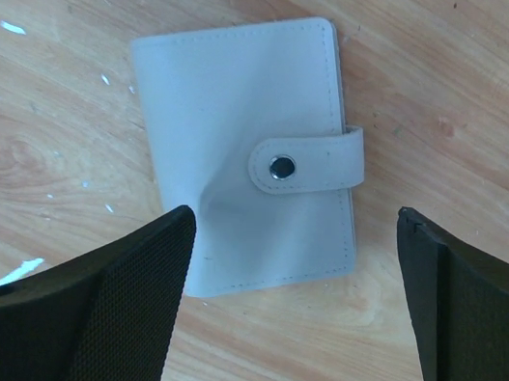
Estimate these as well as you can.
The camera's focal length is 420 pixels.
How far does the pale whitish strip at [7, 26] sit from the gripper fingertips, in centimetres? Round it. The pale whitish strip at [7, 26] is located 13 centimeters from the end effector's fingertips.
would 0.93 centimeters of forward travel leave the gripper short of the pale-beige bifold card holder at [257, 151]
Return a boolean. True
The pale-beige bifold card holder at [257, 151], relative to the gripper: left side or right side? Relative to the gripper, the pale-beige bifold card holder at [257, 151] is on the left.
